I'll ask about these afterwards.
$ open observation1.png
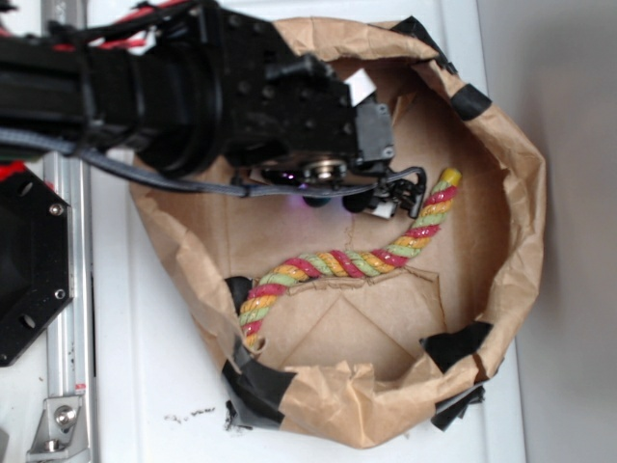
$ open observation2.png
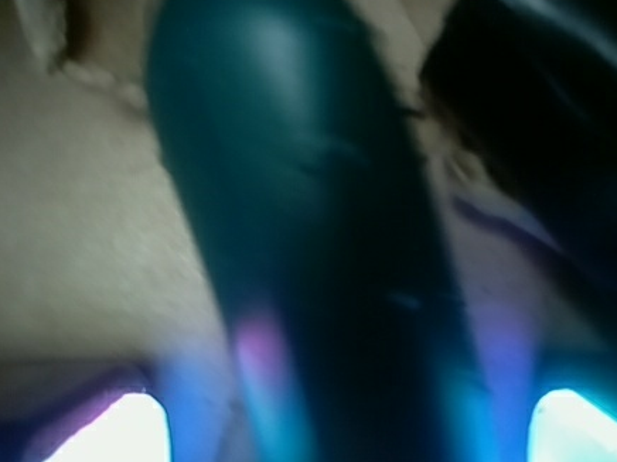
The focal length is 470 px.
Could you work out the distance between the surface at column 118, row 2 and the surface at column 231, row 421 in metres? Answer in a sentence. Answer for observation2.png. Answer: The real-world distance between the surface at column 118, row 2 and the surface at column 231, row 421 is approximately 0.060 m.
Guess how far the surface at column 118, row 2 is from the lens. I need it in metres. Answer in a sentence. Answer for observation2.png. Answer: Looking through the camera, the surface at column 118, row 2 is about 0.065 m away.
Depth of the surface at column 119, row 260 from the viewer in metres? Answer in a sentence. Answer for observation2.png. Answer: The distance from the camera to the surface at column 119, row 260 comes out to 0.064 m.
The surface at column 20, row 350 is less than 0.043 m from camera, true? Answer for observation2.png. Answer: No
